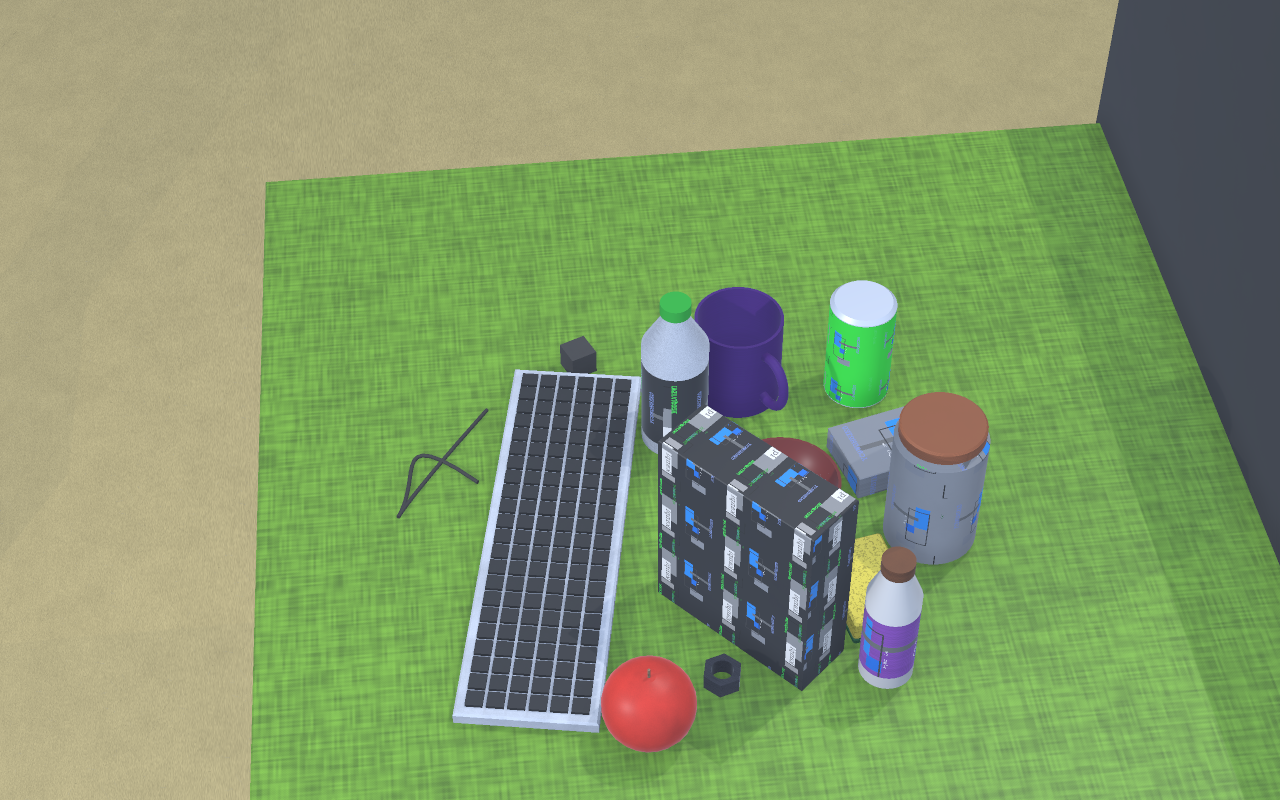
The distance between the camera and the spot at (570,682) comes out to 1.91m.
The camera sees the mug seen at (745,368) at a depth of 2.11m.
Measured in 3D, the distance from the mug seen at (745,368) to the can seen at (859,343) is 0.11m.
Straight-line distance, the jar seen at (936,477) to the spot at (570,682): 0.38m.
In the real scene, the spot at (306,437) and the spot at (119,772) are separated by 0.94m, point to point.
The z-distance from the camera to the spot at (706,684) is 1.92m.
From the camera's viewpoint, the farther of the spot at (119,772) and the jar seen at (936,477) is the spot at (119,772).
